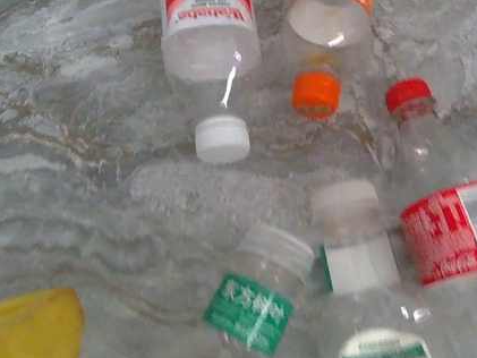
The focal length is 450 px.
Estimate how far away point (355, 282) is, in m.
0.235
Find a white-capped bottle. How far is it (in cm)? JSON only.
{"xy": [360, 264], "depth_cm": 23.9}
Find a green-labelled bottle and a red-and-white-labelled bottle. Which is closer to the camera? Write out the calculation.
Green-labelled bottle: pixel (253, 308), depth: about 21.5 cm
Red-and-white-labelled bottle: pixel (209, 8), depth: about 27.0 cm
Compare the depths: 21.5 < 27.0
Answer: green-labelled bottle
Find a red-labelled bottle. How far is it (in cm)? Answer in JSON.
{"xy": [458, 229], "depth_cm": 23.3}
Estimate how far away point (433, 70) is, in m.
0.343
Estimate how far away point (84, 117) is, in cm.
30.2
